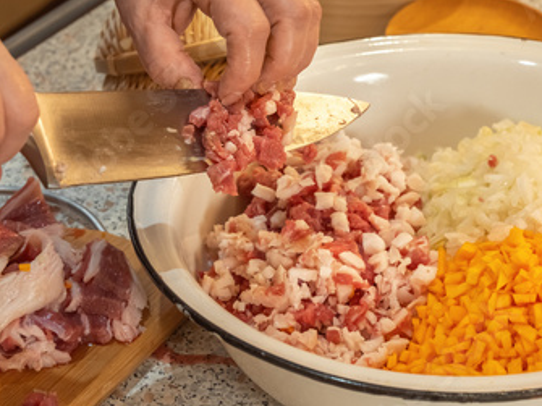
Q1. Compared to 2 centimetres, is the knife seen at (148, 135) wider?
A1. yes

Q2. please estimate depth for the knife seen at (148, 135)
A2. approx. 75.2 centimetres

